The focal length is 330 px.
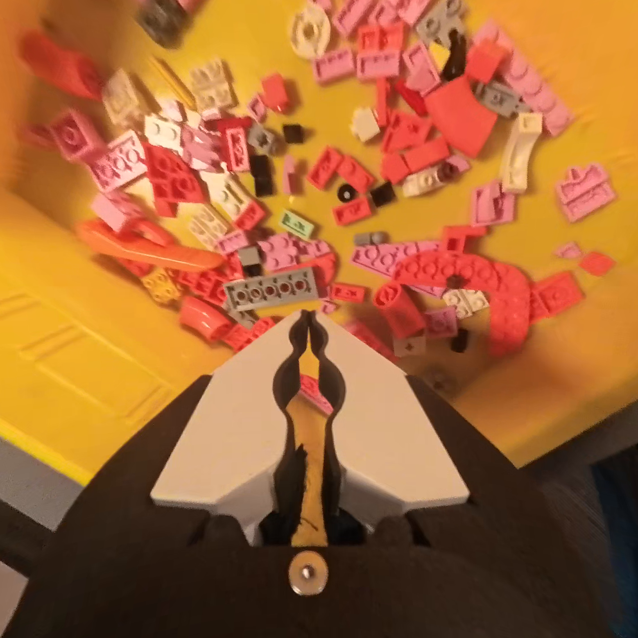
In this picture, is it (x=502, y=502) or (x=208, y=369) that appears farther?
(x=208, y=369)

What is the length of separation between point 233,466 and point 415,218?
13.3 cm

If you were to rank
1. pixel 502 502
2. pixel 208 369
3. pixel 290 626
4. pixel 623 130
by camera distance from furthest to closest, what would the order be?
1. pixel 208 369
2. pixel 623 130
3. pixel 502 502
4. pixel 290 626

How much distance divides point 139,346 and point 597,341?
0.675ft

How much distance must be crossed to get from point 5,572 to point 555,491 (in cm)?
266.8

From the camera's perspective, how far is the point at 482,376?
177 millimetres

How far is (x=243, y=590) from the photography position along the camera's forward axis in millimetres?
44

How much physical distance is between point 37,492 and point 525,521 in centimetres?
39.4

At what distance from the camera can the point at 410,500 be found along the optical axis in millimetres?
61

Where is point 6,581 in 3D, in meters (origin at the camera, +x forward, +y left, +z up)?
(1.608, 1.683, -1.426)

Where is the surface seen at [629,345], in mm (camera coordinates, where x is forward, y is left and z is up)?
(128, -119, -12)

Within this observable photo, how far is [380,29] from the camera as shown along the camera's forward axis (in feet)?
0.437

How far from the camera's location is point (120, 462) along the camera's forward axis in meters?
0.067

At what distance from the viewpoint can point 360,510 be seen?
6.8 cm

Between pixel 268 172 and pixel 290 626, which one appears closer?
pixel 290 626

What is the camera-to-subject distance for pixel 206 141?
153mm

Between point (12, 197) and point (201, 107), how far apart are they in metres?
0.115

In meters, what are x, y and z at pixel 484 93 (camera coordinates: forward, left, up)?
(0.137, -0.063, 0.085)

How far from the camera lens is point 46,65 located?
146mm

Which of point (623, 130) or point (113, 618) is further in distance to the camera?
point (623, 130)

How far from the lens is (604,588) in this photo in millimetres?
1154

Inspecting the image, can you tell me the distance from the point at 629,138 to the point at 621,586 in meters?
1.708

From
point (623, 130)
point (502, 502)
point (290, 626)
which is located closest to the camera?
point (290, 626)
